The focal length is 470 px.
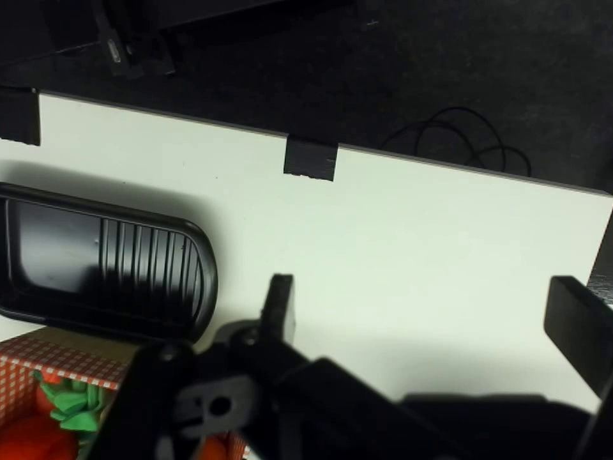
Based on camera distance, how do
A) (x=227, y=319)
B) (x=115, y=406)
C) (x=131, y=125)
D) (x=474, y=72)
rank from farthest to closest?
(x=474, y=72)
(x=227, y=319)
(x=131, y=125)
(x=115, y=406)

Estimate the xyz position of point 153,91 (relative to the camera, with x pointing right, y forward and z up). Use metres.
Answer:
(-0.393, 1.229, 0.358)

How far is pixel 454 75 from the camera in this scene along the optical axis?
1141 mm

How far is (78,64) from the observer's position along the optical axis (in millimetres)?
1226

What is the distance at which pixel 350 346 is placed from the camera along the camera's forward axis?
0.52 m

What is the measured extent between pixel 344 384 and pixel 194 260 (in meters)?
0.43

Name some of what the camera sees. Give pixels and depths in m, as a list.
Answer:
- box [6,370]: 0.483 m

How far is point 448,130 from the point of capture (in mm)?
1185

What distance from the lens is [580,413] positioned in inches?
3.57

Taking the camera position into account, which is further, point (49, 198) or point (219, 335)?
point (219, 335)

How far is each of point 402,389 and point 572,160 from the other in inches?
36.73

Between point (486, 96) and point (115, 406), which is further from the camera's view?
point (486, 96)

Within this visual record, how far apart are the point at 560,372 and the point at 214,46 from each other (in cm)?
104.6

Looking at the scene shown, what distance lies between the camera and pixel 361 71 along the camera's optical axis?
1163 mm

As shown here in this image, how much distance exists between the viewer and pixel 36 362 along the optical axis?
446mm

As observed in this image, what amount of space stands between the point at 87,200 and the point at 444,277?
0.37 meters

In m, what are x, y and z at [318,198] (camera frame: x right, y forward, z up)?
(0.012, 0.470, 0.032)

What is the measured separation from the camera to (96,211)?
46.4cm
